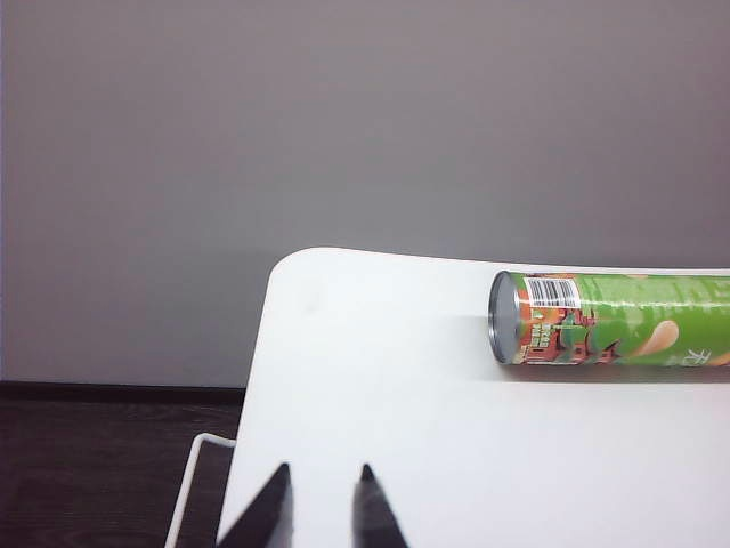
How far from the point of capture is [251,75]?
704 mm

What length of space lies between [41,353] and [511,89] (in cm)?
105.1

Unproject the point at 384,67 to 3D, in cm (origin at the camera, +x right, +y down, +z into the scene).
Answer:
(1.4, -27.7, 69.4)

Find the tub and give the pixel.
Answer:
(616, 320)

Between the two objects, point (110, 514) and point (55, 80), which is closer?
point (55, 80)

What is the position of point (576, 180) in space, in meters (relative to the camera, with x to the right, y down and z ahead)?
(0.316, -0.148, 0.812)

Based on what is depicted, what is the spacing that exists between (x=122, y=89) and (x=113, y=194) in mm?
184

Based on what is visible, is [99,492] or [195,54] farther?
[99,492]

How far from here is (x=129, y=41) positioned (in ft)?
2.224

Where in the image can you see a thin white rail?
(186, 480)

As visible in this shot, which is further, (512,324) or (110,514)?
(110,514)

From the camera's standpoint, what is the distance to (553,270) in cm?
48.6

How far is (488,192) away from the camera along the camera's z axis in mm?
825

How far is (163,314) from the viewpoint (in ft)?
3.337

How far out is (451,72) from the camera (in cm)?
69.9

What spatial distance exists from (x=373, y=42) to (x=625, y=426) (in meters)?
0.544

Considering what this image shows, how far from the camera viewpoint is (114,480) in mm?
1110

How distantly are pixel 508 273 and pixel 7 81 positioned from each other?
0.741 m

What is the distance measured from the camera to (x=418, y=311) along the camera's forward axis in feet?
1.407
